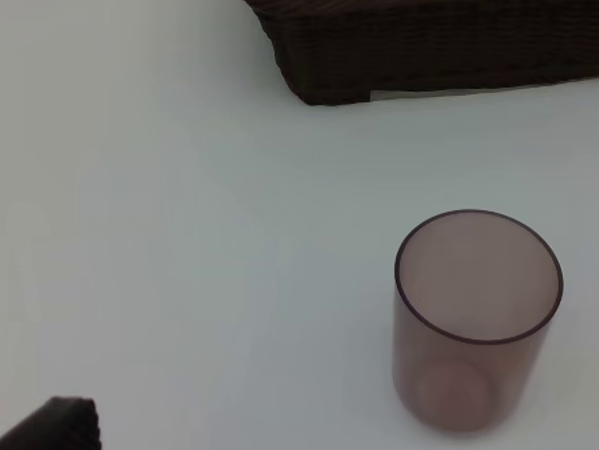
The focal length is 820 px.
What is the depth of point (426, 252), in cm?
36.6
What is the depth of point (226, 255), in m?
0.46
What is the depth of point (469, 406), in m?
0.36
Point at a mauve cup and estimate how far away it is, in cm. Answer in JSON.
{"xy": [478, 275], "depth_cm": 38.2}
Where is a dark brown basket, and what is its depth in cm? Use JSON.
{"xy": [549, 24], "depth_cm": 49.5}
